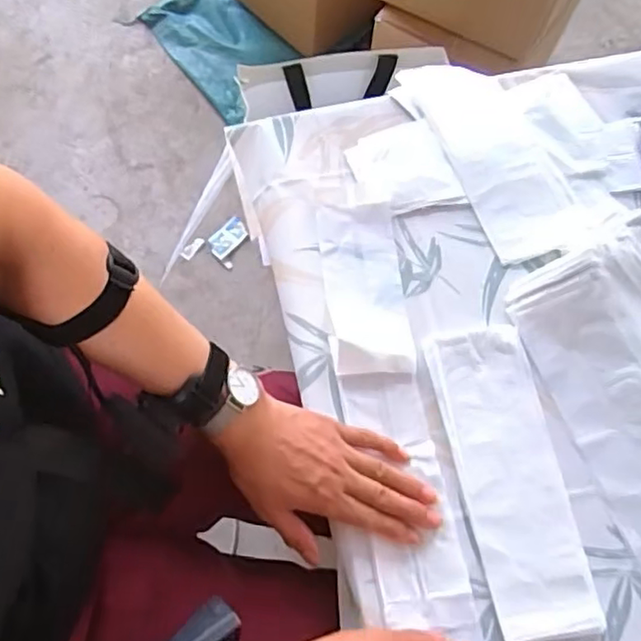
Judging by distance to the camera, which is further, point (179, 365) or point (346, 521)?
point (346, 521)

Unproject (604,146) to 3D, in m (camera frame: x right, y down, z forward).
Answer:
(0.295, -0.185, 0.665)

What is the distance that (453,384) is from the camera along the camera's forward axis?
58.4cm

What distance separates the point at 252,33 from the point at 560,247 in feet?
3.222

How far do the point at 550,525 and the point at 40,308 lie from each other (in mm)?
444

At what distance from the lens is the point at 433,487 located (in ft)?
1.813

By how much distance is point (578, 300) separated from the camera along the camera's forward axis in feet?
1.904

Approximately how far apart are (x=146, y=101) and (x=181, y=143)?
164 millimetres

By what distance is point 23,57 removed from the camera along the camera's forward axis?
1330 mm

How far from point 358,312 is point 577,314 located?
0.194 metres

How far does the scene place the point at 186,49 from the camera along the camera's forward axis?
133.9 centimetres

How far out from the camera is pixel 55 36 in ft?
4.403

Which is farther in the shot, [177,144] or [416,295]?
[177,144]

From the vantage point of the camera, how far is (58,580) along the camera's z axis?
0.411m

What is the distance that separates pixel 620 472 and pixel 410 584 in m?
0.203

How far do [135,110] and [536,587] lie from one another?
46.37 inches

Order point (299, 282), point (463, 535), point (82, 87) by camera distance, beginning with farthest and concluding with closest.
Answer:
point (82, 87), point (299, 282), point (463, 535)

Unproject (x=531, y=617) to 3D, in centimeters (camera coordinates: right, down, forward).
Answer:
(16.5, 23.4, 53.0)

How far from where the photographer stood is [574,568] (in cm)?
54.4

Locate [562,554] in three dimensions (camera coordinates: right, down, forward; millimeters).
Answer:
(196, 190, 546)

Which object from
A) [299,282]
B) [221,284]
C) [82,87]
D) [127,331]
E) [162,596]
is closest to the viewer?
[127,331]

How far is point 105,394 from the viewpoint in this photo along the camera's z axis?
18.15 inches
